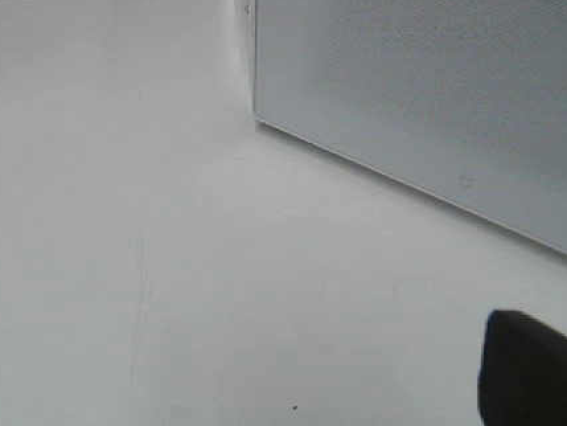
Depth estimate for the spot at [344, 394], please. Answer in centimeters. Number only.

38.8

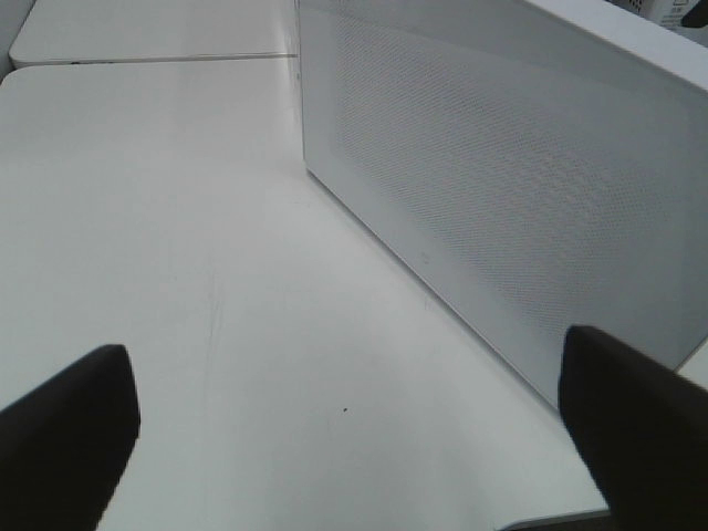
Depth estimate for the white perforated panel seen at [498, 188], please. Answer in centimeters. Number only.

33.7

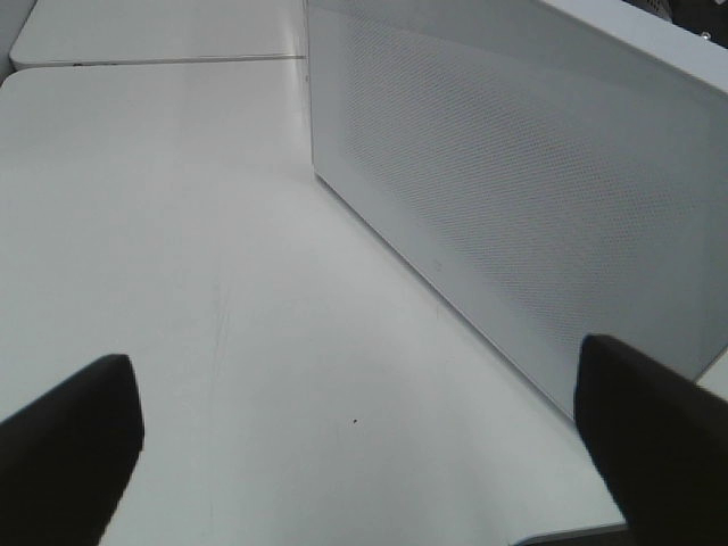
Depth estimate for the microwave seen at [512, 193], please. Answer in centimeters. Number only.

33.7

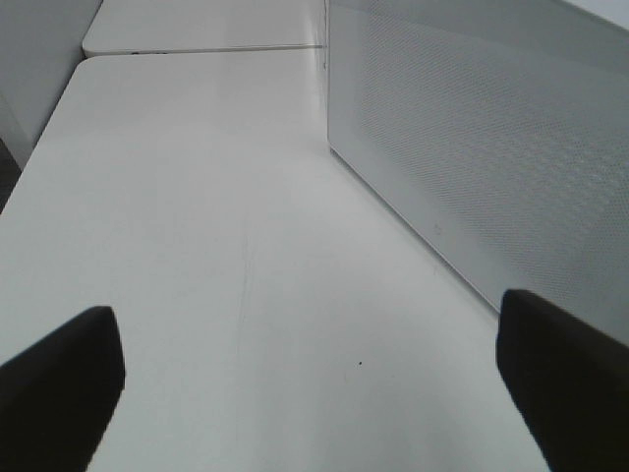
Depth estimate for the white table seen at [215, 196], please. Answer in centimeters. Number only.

50.2

